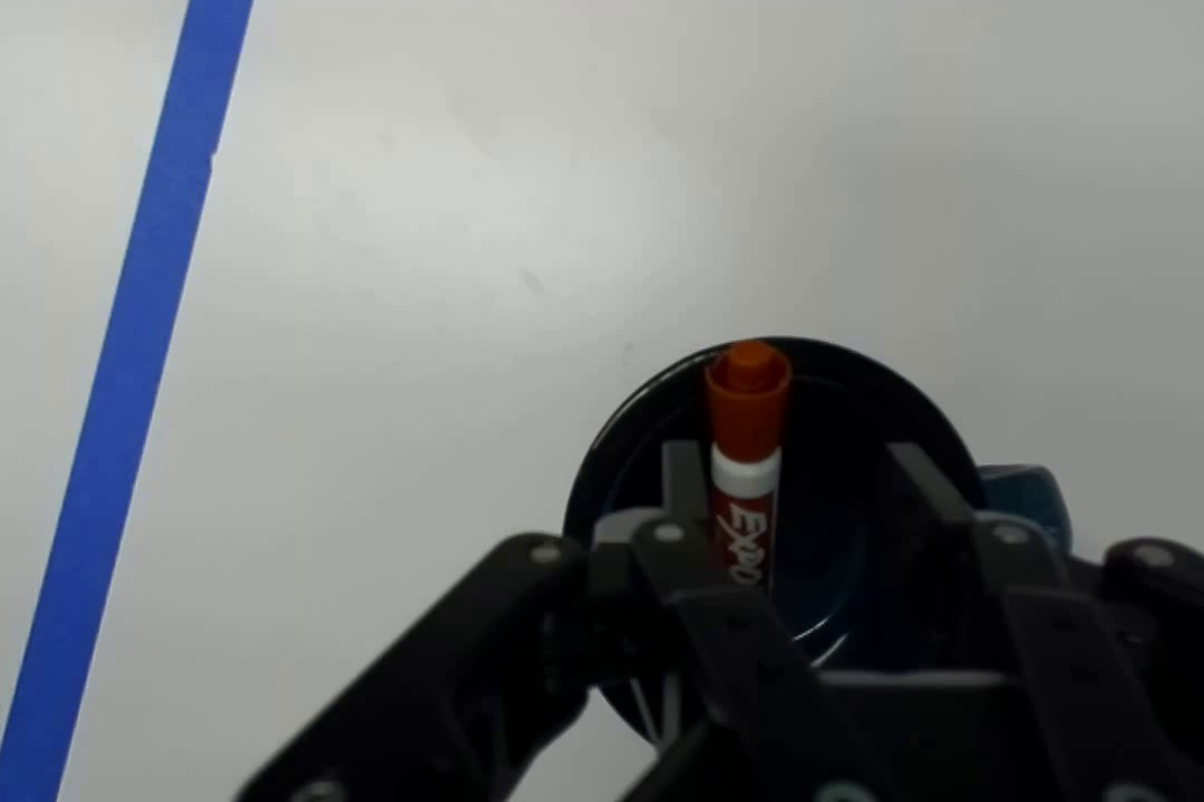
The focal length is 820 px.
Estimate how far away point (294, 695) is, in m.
0.28
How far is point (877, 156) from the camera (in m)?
0.29
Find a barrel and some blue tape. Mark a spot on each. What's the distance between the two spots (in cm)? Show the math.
Barrel: at (741, 536), depth ≈ 20.9 cm
Blue tape: at (151, 279), depth ≈ 29.4 cm
Difference in the image plane ≈ 21.6 cm
Depth difference = 29.4 - 20.9 = 8.5 cm
Total distance = √(difference in the image plane² + depth difference²) = √(21.6² + 8.5²) = 23.2 cm
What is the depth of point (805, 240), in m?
0.29
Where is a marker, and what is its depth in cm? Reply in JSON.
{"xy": [745, 481], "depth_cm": 19.5}
